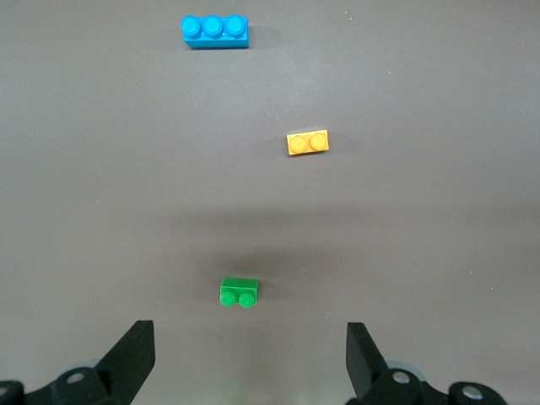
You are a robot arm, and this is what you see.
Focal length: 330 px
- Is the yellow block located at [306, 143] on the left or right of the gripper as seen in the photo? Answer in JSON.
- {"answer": "right"}
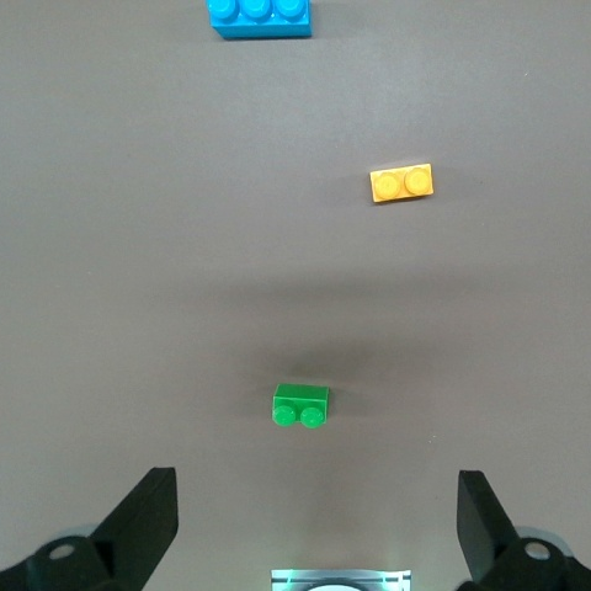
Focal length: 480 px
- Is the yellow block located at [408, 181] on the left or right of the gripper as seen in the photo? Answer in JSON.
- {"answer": "right"}
